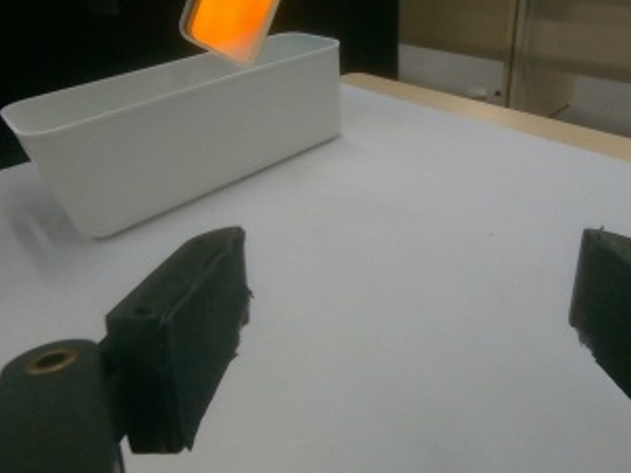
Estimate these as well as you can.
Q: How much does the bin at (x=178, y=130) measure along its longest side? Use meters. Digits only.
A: 0.256
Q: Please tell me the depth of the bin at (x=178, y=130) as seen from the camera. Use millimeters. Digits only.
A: 349
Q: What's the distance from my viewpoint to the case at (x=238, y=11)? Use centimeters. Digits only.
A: 38.0
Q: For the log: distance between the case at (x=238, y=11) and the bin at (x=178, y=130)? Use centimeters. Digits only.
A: 11.7
